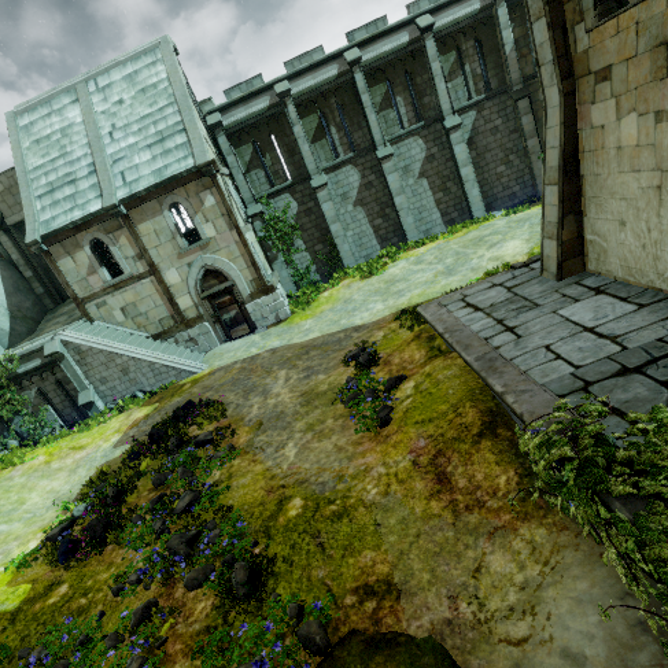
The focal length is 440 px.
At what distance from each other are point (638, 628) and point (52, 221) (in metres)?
23.0

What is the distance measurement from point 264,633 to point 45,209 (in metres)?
20.8

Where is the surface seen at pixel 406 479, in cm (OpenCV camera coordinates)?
(127, 254, 744)

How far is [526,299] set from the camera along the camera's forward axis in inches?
380

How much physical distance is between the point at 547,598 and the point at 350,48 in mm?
24431

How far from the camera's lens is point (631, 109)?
7480 mm

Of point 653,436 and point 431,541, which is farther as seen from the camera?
point 431,541

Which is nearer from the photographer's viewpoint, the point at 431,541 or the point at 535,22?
the point at 431,541

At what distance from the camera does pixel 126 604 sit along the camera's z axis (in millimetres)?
7371

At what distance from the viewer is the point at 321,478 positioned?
856cm

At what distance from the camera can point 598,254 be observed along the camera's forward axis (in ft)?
30.1

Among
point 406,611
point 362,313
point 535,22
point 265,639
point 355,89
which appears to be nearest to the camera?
point 406,611

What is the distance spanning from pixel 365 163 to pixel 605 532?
22529 mm

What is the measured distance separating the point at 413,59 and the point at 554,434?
75.6 ft

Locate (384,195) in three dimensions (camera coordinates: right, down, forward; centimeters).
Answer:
(276, -739, 2440)

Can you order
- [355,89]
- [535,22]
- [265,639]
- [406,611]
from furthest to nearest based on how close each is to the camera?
[355,89] → [535,22] → [265,639] → [406,611]

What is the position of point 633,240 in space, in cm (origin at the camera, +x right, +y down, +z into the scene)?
(543, -166, 810)

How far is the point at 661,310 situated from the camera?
715 centimetres

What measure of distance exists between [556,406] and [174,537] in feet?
23.8

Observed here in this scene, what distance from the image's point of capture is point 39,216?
19.9 metres

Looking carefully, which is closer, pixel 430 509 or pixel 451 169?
pixel 430 509

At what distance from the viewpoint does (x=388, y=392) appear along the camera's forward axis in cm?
1030

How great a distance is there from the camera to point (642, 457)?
4517 mm
